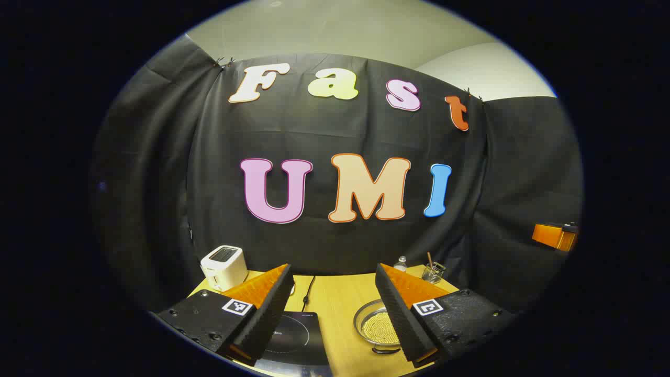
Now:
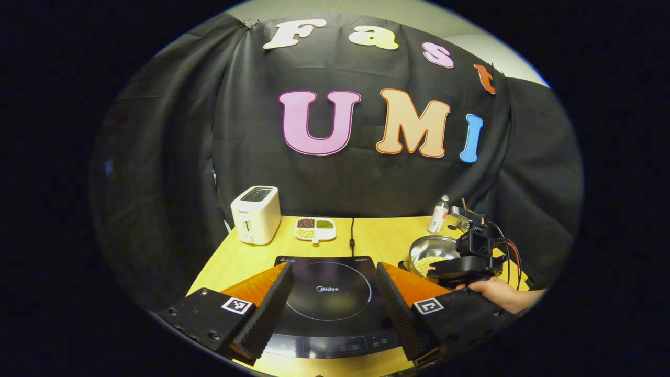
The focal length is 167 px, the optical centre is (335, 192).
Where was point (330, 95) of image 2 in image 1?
[283, 165]
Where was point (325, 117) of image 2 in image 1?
[281, 186]
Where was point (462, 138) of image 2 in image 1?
[426, 193]
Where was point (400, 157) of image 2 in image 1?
[356, 223]
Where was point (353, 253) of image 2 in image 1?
[303, 309]
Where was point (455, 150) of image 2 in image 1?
[418, 207]
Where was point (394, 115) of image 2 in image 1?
[346, 184]
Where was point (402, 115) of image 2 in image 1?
[355, 182]
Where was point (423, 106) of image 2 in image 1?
[379, 167]
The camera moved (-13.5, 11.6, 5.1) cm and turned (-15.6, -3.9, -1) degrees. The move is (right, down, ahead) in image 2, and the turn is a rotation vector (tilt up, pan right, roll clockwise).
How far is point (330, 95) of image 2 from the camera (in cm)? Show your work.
In image 1: (283, 165)
Lens distortion: too large to triangulate
Depth ~ 54.3 cm
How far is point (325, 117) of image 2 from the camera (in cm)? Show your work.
In image 1: (281, 186)
Lens distortion: too large to triangulate
Depth ~ 57.8 cm
